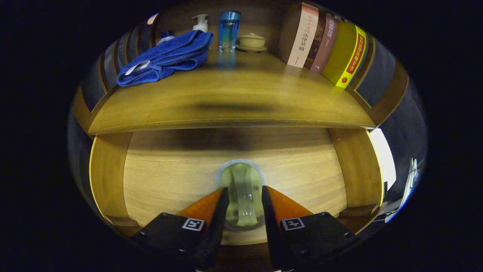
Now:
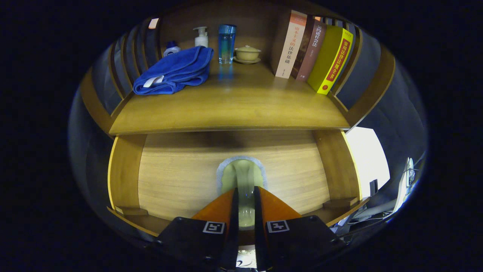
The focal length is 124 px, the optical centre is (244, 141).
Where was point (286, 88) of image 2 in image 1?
[301, 78]
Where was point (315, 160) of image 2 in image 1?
[333, 164]
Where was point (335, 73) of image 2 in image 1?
[355, 66]
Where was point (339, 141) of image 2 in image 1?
[362, 142]
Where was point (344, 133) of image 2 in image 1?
[368, 133]
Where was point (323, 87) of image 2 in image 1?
[343, 80]
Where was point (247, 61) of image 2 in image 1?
[252, 48]
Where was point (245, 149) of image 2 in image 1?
[249, 153]
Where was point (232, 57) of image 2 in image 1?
[235, 45]
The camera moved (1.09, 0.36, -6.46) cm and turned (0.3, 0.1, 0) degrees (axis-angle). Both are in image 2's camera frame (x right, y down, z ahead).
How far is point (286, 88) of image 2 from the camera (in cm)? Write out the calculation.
Same point in image 1: (301, 78)
Lens distortion: too large to triangulate
Depth ≈ 23.8 cm
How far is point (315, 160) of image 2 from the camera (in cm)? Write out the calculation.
Same point in image 1: (333, 164)
Lens distortion: too large to triangulate
Depth ≈ 28.4 cm
